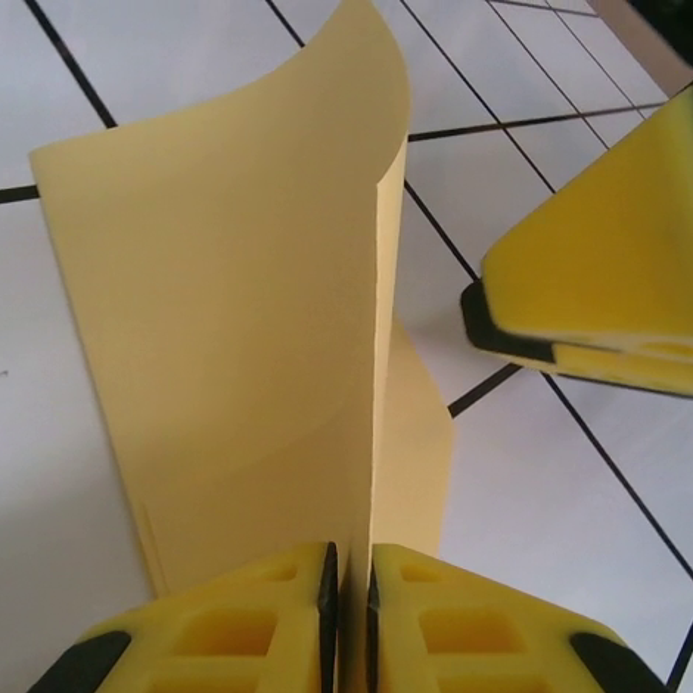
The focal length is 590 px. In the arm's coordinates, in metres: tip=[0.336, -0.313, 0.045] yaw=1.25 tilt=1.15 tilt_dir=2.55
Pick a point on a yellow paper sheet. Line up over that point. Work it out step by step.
Yellow paper sheet: pixel (242, 325)
Where the gripper would land: (261, 610)
Gap right in the picture: about -0.013 m
Gap up in the picture: about 0.067 m
Picture right, in the arm's axes = (cos(yaw), sin(yaw)) = (cos(1.25), sin(1.25)) = (0.315, 0.949)
Picture up, in the arm's axes = (-sin(yaw), cos(yaw)) = (-0.949, 0.315)
Move = gap right * picture right + gap up * picture up = -0.013 * (0.315, 0.949) + 0.067 * (-0.949, 0.315) = (-0.068, 0.009) m
Goal = tip + move = (0.336, -0.313) + (-0.068, 0.009) = (0.268, -0.304) m
Length of the move = sqrt((-0.068)^2 + 0.009^2) = 0.069 m
Lined up before moving (within 0.02 m)? 0.069 >= 0.02, so no
